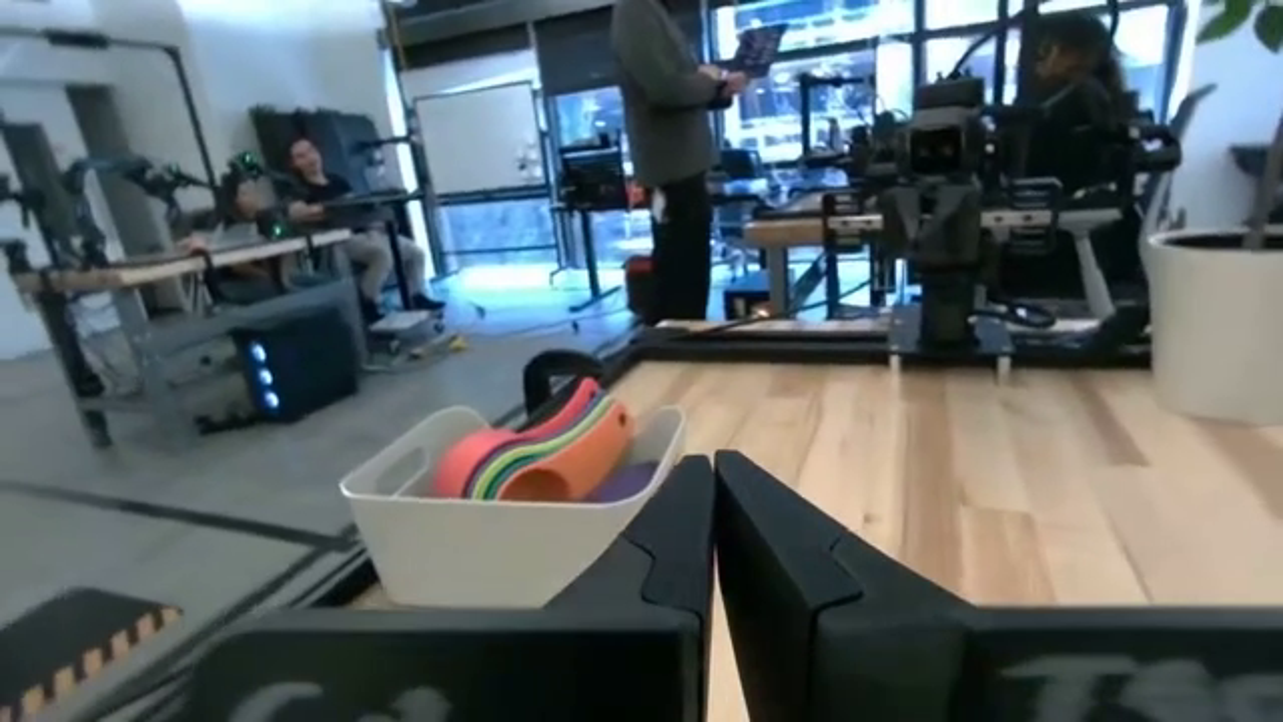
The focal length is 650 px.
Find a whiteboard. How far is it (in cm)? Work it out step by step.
Location: (478, 123)
Endpoints: (473, 91), (487, 188)
Size in the image = √((487 − 473)² + (188 − 91)²) = 98 px
Real size ≈ 75.7 cm
Distance = focal length × real size / size in the image = 650 × 75.7 / 98 = 502.1 cm
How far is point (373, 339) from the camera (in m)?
4.314
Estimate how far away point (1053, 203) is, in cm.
50.2
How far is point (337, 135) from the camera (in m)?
4.829
